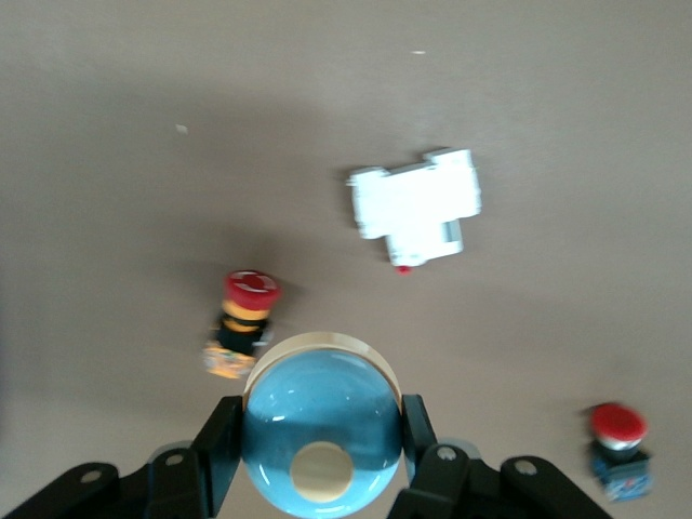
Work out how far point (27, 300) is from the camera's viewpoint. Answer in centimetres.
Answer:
32 centimetres.
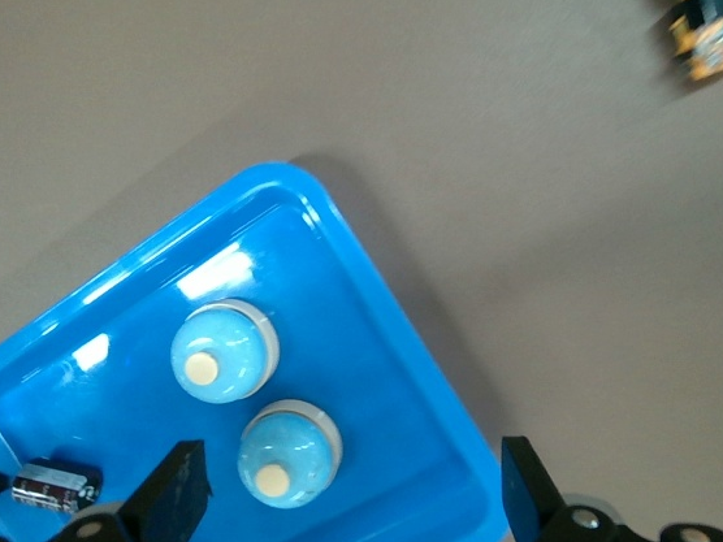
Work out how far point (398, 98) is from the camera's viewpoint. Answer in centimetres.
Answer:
29 centimetres.
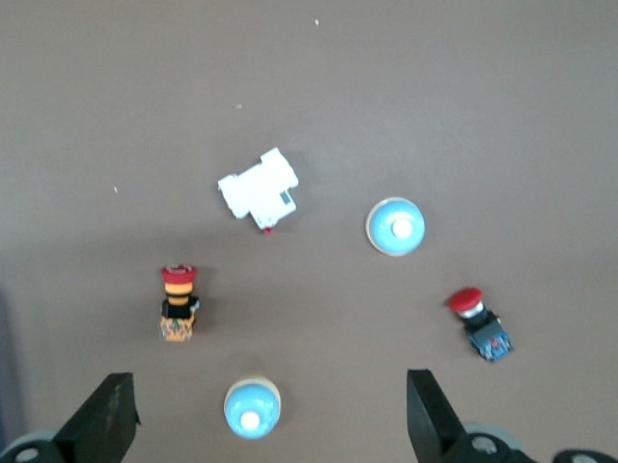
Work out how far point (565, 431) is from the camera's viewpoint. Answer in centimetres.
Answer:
55 centimetres.
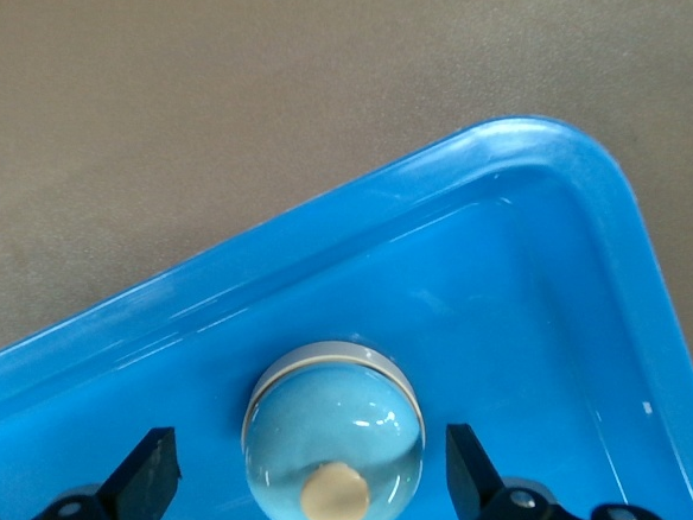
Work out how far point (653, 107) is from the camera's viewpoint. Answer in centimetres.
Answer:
16 centimetres.
